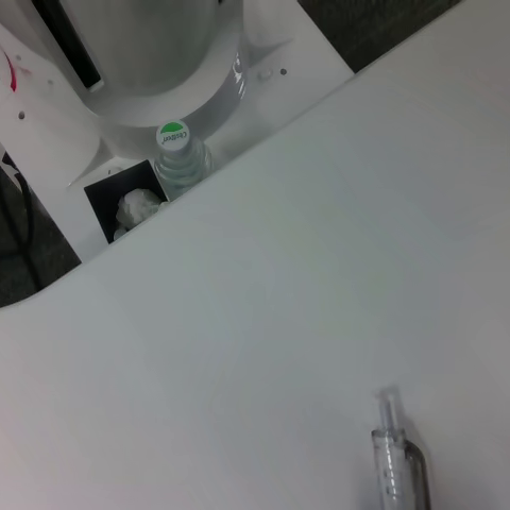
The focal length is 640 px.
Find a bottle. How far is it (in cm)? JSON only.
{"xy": [183, 164], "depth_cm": 58.7}
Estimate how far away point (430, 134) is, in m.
0.233
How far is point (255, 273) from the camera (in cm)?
22.4
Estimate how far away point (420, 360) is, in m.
0.218
